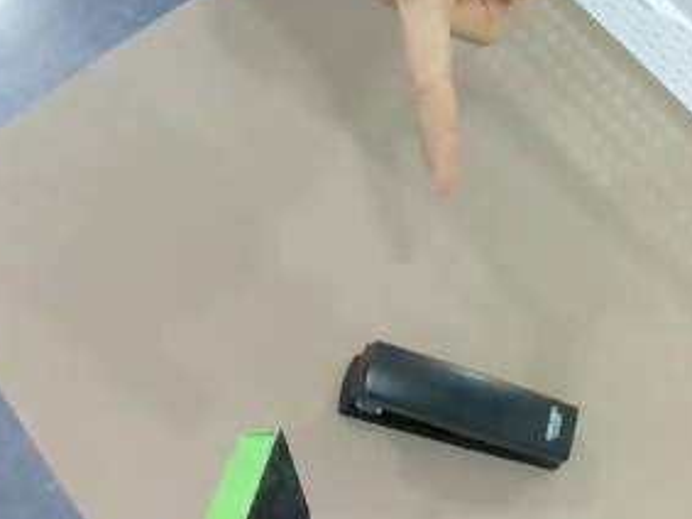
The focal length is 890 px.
Q: Please estimate the real-world length of the black stapler, taking its longest visible dimension.
[A] 2 inches
[B] 5 inches
A: B
Q: From this vantage point, how far off is the black stapler?
[A] 16 inches
[B] 9 inches
[C] 5 inches
[D] 3 inches
A: A
